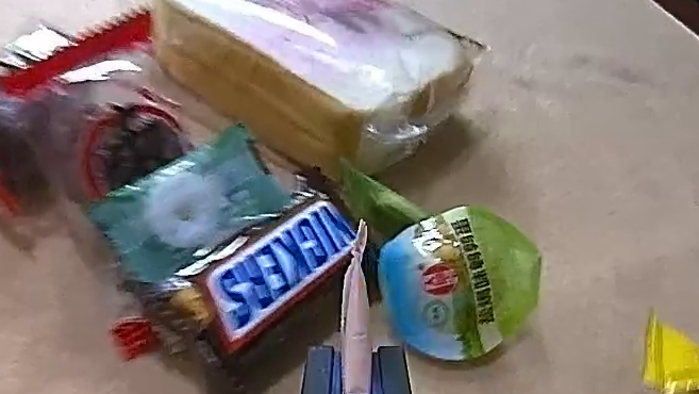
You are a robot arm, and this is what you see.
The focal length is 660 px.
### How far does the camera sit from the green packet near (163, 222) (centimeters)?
15.2 cm.

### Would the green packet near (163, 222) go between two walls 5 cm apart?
Yes.

